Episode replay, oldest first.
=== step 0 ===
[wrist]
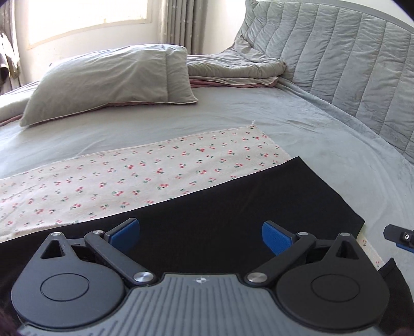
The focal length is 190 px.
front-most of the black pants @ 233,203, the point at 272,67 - the black pants @ 233,203
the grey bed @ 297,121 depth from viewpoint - 58.2 cm
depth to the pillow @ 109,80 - 51.1 cm
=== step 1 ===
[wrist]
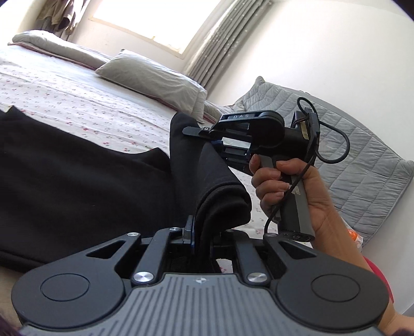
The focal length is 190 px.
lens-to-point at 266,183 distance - 22.1 cm
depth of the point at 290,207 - 19.9 cm
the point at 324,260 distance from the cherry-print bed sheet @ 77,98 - 59.5 cm
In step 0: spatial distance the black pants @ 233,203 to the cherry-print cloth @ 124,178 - 18.9 cm
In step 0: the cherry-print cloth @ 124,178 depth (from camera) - 31.9 cm
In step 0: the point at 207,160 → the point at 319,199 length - 22.8 cm
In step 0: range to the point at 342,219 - 27.6 cm
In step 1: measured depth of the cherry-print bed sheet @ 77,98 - 42.4 cm
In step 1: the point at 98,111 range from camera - 43.9 cm
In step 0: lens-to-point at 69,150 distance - 36.3 cm
